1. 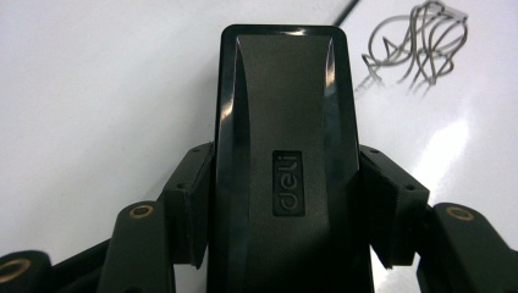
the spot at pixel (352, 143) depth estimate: 8.4 cm
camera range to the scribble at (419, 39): 14.2 cm
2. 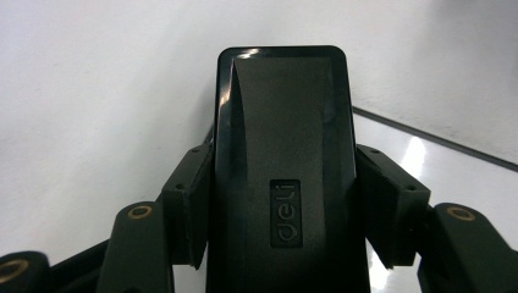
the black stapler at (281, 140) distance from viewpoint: 8.4 cm
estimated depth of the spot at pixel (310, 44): 14.3 cm
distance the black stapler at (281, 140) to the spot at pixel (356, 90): 7.0 cm
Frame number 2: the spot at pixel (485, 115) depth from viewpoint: 12.6 cm
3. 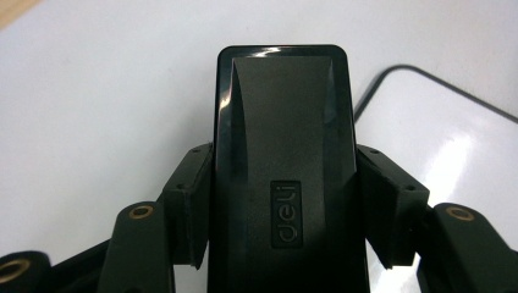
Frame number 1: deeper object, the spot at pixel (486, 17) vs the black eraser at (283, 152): The spot at pixel (486, 17)
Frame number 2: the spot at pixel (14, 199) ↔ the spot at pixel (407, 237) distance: 17.3 cm
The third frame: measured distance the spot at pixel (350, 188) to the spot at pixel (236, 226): 3.5 cm
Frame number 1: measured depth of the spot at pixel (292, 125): 8.5 cm
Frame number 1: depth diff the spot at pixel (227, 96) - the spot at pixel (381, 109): -4.2 cm
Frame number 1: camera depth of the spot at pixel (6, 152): 12.8 cm
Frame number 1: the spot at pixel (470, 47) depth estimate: 14.0 cm
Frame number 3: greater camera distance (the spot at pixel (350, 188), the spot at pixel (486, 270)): The spot at pixel (350, 188)
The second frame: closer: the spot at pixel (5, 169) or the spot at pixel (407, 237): The spot at pixel (407, 237)
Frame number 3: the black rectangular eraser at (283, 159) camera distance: 8.2 cm
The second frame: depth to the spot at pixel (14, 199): 13.2 cm
